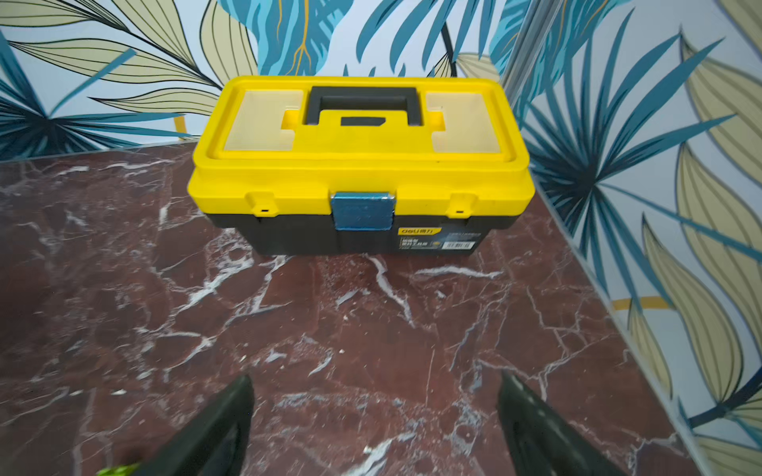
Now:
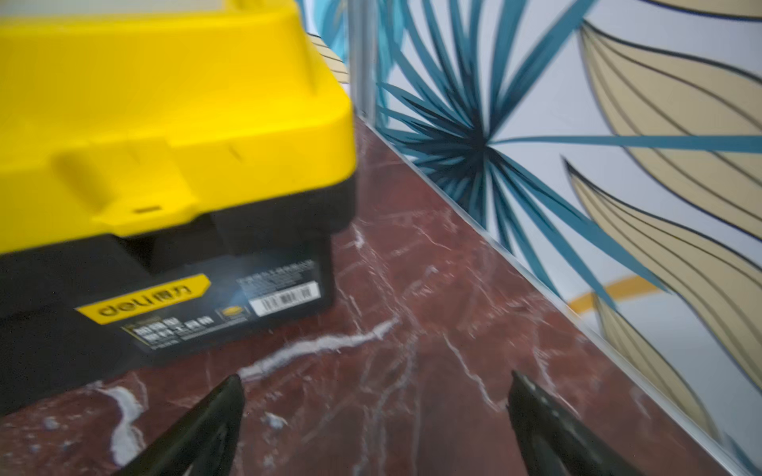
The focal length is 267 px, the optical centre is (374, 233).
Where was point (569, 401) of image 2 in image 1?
[585, 339]
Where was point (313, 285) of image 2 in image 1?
[472, 243]
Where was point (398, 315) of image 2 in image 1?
[503, 270]
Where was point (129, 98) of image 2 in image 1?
[472, 183]
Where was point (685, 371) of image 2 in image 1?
[667, 357]
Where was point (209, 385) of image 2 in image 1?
[411, 270]
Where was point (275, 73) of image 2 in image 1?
[514, 180]
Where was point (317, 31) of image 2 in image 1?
[489, 52]
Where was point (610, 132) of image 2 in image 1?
[675, 210]
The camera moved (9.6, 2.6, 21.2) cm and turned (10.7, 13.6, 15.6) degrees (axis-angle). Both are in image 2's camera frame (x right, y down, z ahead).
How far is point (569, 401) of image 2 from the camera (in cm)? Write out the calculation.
Same point in image 1: (585, 339)
Lens distortion: small, but non-square pixels can throw off triangulation
Depth ~ 18.3 cm
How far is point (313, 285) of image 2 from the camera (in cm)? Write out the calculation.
Same point in image 1: (472, 243)
Lens distortion: small
Corrected for the turn = (472, 243) rotated by (-10.7, -13.6, -15.6) degrees = (412, 274)
Parallax in x = 412 - 313 = 99 px
Pixels from centre = 412 - 374 = 38 px
Depth = (focal length * move right - pixels from centre * move ahead) / parallax = (267 * 9.6 - 38 * 21.2) / 99 = (2563.2 - 805.6) / 99 = 1757.6 / 99 = 17.8 cm
